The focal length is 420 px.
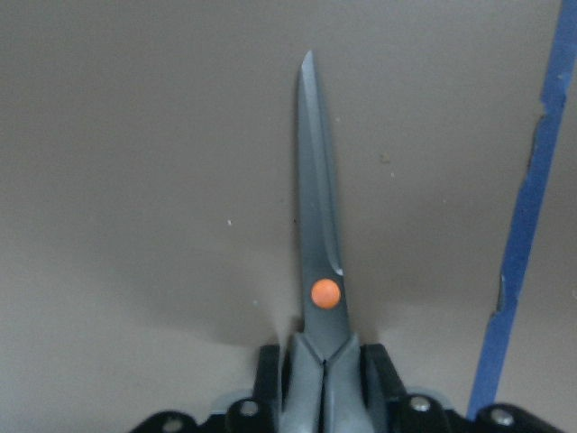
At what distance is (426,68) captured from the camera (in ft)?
0.477

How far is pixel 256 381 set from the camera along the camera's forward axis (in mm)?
131

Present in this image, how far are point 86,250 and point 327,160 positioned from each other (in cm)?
8.8

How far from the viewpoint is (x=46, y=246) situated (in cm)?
14.2

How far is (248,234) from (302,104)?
0.048 metres

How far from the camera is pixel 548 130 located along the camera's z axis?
0.496 feet

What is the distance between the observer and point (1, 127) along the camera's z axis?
137mm

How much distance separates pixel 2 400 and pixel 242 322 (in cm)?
8.8

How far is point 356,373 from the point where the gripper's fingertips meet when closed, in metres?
0.022

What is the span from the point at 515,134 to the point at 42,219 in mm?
167

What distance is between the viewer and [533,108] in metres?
0.150

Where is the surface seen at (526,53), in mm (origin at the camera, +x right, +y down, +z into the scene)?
(84, -58, 148)

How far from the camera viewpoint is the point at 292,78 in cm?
14.2

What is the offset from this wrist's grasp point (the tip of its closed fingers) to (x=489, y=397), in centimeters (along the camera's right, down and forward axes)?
(6.5, 1.1, 0.0)

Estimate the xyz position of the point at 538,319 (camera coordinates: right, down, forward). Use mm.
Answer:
(95, 39, 159)

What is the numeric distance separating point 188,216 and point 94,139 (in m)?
0.040

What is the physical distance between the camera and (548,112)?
151 mm

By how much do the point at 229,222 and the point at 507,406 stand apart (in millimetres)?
98

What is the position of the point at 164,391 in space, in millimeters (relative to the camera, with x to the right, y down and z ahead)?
(-45, 62, 151)

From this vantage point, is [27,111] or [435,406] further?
[27,111]

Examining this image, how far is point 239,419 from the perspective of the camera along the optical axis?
0.354ft

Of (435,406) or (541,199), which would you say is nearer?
(435,406)

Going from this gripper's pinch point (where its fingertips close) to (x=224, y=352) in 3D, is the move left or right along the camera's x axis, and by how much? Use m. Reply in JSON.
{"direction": "left", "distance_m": 0.036}

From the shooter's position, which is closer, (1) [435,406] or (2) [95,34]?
(1) [435,406]
